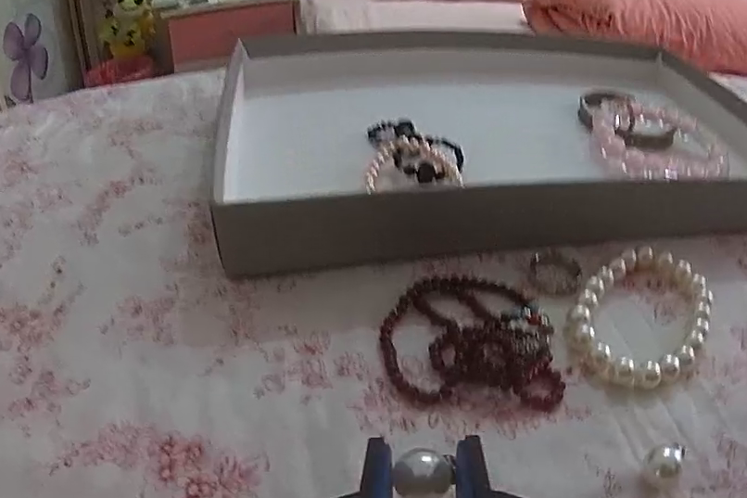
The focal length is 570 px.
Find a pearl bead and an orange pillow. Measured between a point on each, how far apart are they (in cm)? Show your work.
Pearl bead: at (424, 475), depth ~ 12.1 cm
Orange pillow: at (716, 27), depth ~ 110.5 cm
Difference in the image plane ~ 100.9 cm
Depth difference = 110.5 - 12.1 = 98.4 cm
Total distance = sqrt(difference in the image plane**2 + depth difference**2) = sqrt(100.9**2 + 98.4**2) = 140.9 cm
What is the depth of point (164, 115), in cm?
32.1
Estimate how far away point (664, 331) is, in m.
0.208
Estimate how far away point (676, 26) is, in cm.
109.2
